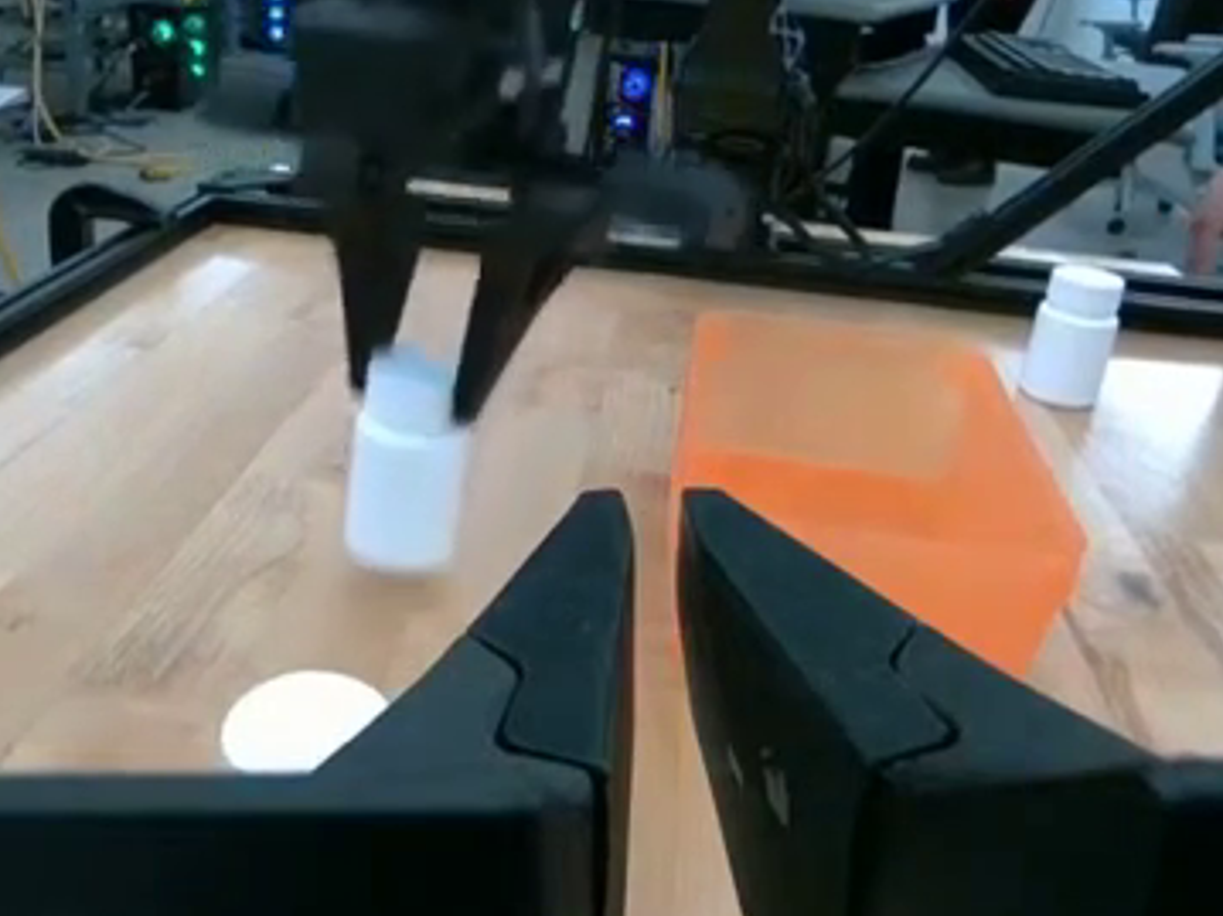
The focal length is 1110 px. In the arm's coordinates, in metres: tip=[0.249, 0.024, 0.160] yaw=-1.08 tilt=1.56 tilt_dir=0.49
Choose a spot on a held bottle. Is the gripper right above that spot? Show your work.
Held bottle: at (400, 454)
Going straight down, the gripper lands: below the picture
Offset right in the picture ≈ -0.049 m
Offset up in the picture ≈ 0.242 m
Picture right, in the arm's axes = (cos(yaw), sin(yaw)) = (cos(-1.08), sin(-1.08)) = (0.471, -0.882)
Picture up, in the arm's axes = (-sin(yaw), cos(yaw)) = (0.882, 0.471)
Move = offset right × picture right + offset up × picture up = -0.049 × (0.471, -0.882) + 0.242 × (0.882, 0.471) = (0.190, 0.157) m
Target = tip + move = (0.249, 0.024) + (0.190, 0.157) = (0.439, 0.181) m
Length of the move = √(0.190² + 0.157²) = 0.246 m
Lined up (within 0.02 m)? 0.246 ≥ 0.02, so no
